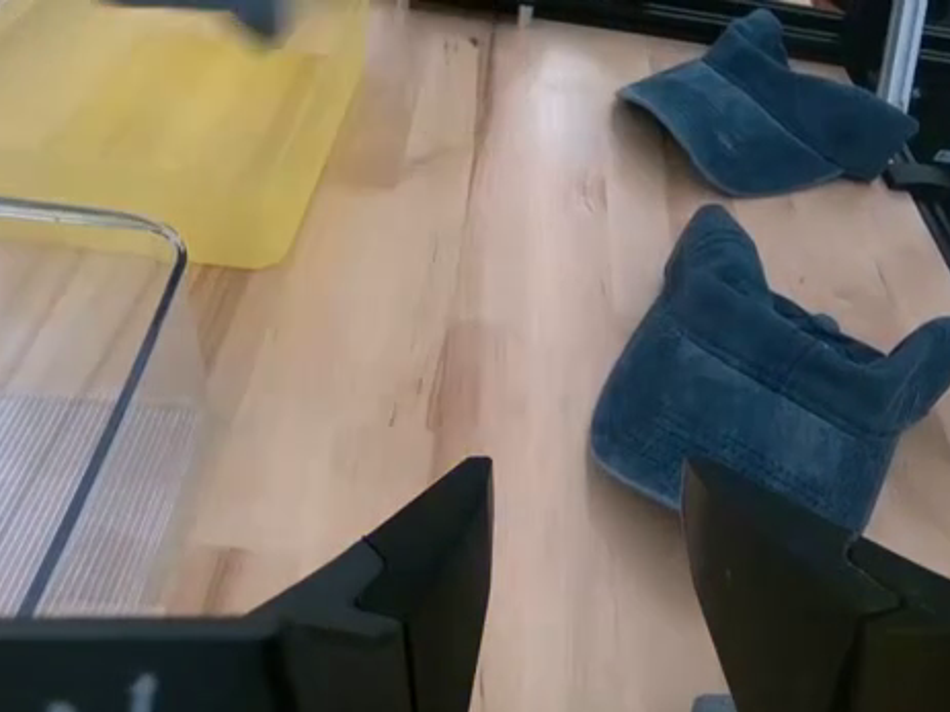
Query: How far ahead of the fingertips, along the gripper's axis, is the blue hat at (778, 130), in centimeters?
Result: Roughly 40.0 cm ahead of the tips.
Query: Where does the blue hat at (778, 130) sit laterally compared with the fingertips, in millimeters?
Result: Looks like 163 mm to the right.
